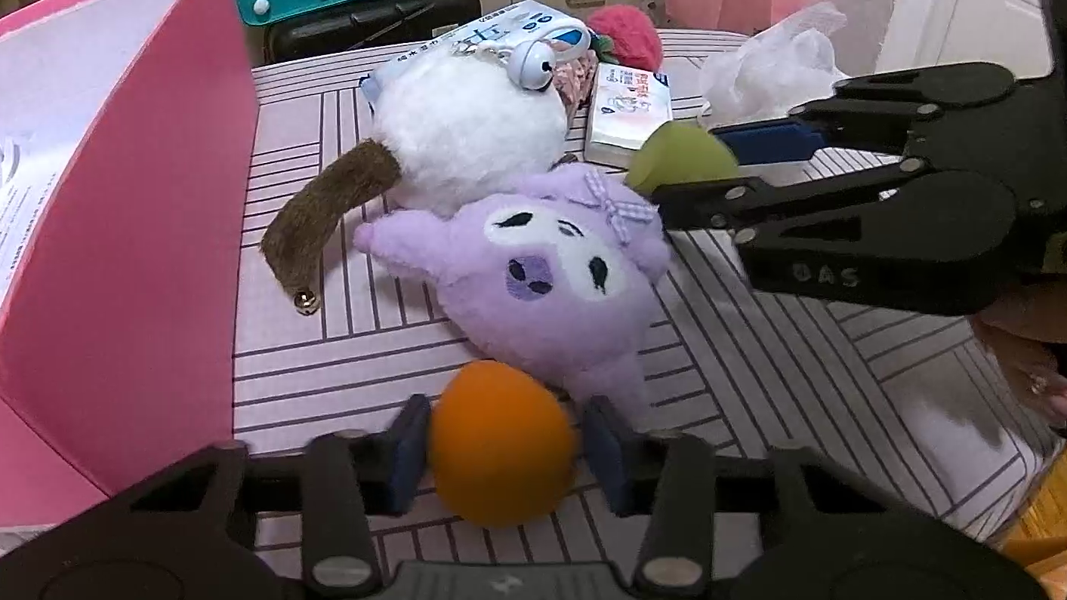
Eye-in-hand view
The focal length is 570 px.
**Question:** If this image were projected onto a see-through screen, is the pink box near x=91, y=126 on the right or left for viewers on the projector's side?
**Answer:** Left.

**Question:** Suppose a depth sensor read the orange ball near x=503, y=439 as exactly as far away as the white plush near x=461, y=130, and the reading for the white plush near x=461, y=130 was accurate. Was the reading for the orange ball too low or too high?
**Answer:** Too high.

